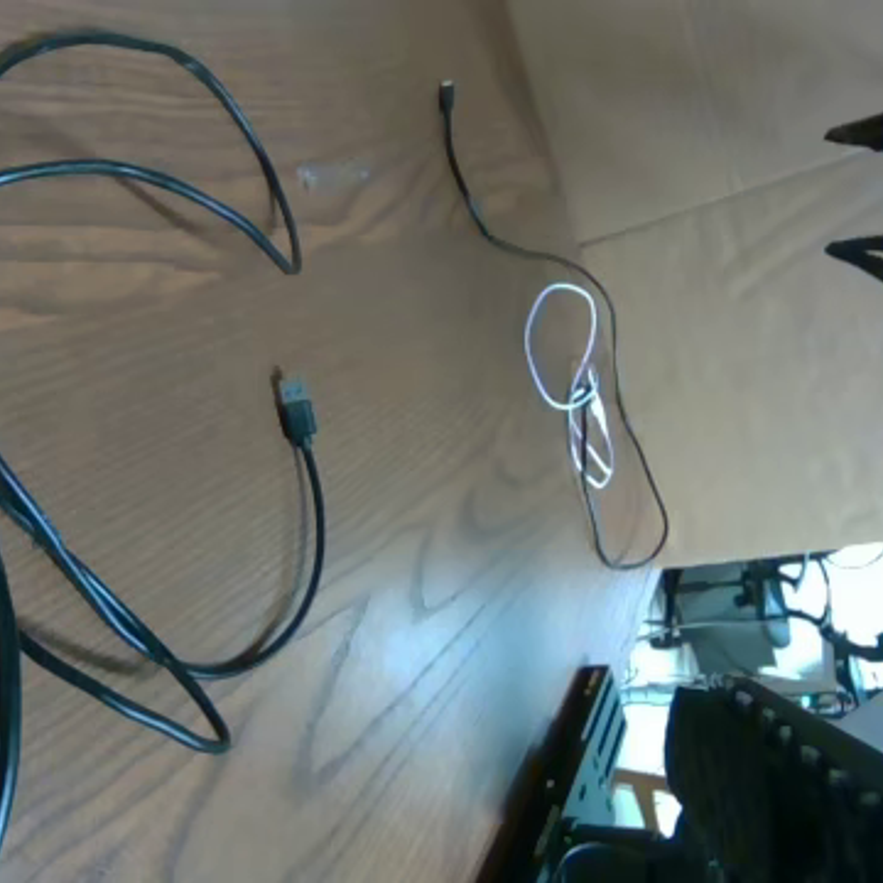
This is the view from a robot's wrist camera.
Query: Distance the end effector must still advance to come level with the black USB plug at pixel 295,413 in millimetres? Number only.
Result: 294
Query: Does reaching the black USB plug at pixel 295,413 mean moving the hand left or right?
Result: left
